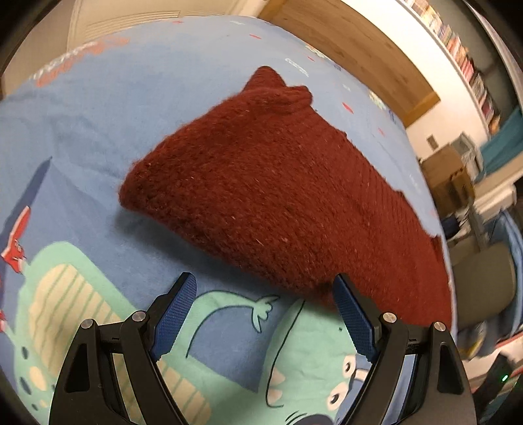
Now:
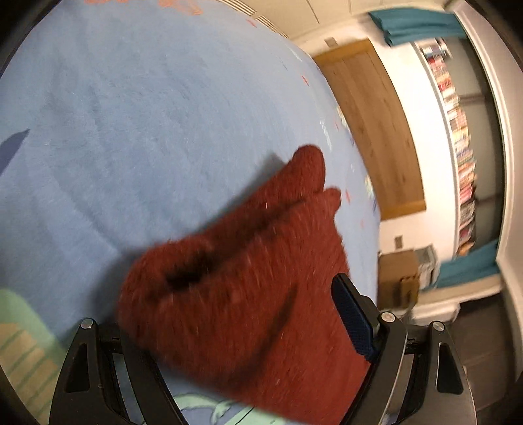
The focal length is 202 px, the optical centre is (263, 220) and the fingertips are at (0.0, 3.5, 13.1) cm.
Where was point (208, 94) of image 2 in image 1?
[164, 81]
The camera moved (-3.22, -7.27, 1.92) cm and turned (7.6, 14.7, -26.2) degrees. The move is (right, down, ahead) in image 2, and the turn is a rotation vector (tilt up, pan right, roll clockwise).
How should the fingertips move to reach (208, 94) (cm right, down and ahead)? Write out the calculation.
Match in image 1: (164, 81)
Lens distortion: too large to triangulate
Depth ≈ 14.4 cm
Right of the camera ≈ -4.7 cm
Down from the camera ≈ -10.7 cm
Offset = (right, down, depth) − fingertips = (-4.7, -10.7, 14.4) − (0.0, 3.5, 13.1) = (-4.7, -14.2, 1.3) cm
If I closed now, would that point be between the fingertips? no
